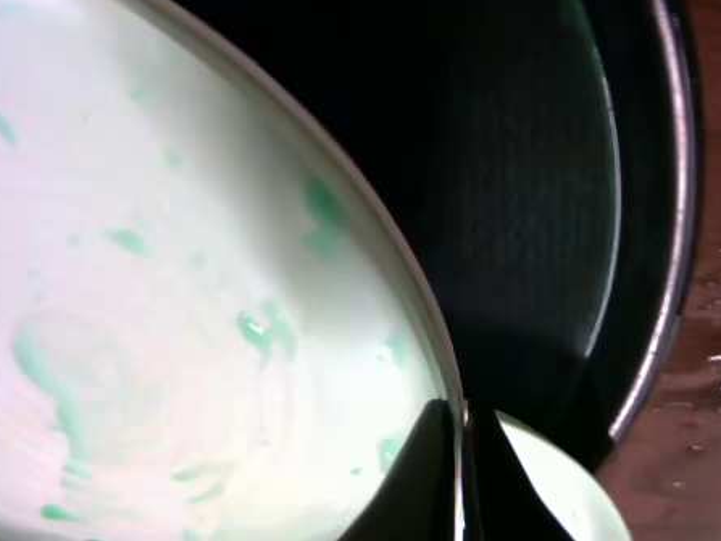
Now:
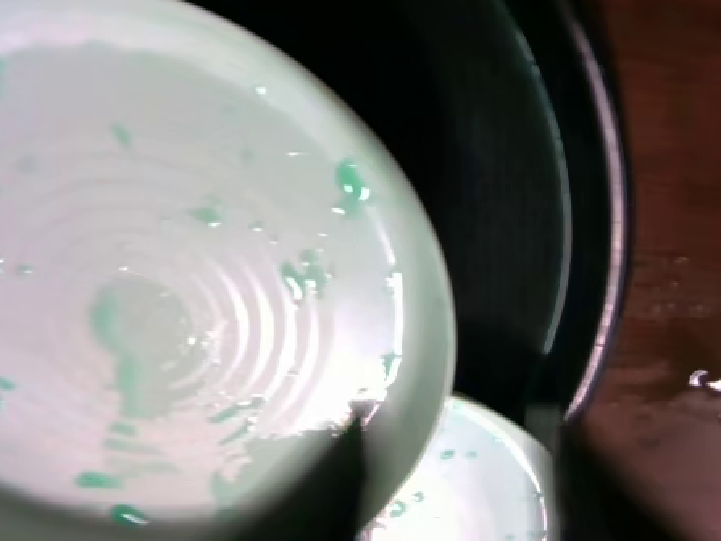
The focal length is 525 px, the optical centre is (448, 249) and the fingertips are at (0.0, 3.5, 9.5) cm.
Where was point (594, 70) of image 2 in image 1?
[664, 18]
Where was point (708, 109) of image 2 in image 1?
out of view
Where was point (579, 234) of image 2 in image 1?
[632, 223]
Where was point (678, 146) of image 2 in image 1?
out of view
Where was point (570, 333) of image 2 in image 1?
[615, 336]
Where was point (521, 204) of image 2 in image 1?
[563, 187]
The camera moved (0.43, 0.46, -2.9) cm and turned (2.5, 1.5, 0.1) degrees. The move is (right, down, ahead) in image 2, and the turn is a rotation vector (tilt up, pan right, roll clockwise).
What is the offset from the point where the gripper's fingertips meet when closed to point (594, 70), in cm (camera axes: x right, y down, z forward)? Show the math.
Match in image 1: (664, 18)
Lens distortion: small
With the camera's turn undone = (664, 18) rotated by (-2.5, -1.5, -0.1) degrees = (644, 47)
Parallax in x = 644 − 594 = 50 px
Pixels from centre = 644 − 448 = 196 px
Depth = (focal length × move right − pixels from centre × move ahead) ÷ parallax = (525 × 0.43 − 196 × (-2.9)) ÷ 50 = (225.75 − (-568.4)) ÷ 50 = 794.15 ÷ 50 = 15.9 cm
Right of the camera = (x − centre x) × depth ÷ focal length = (594 − 448) × 15.9 ÷ 525 = 4.4 cm
Down from the camera = (y − centre y) × depth ÷ focal length = (70 − 249) × 15.9 ÷ 525 = -5.4 cm
From the fingertips = (right, down, depth) − fingertips = (4.4, -5.4, 15.9) − (0.0, 3.5, 9.5) = (4.4, -8.9, 6.4) cm
Would closing now pinch that exact spot? no
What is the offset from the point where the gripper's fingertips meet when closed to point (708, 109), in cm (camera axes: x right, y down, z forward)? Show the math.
Match in image 1: out of view, so can't triangulate
Depth by eye ≈ 19.2 cm
Right of the camera = (x − centre x) × depth ÷ focal length = (708 − 448) × 19.2 ÷ 525 = 9.5 cm
Down from the camera = (y − centre y) × depth ÷ focal length = (109 − 249) × 19.2 ÷ 525 = -5.1 cm
From the fingertips = (right, down, depth) − fingertips = (9.5, -5.1, 19.2) − (0.0, 3.5, 9.5) = (9.5, -8.6, 9.7) cm
Would closing now pinch that exact spot? no
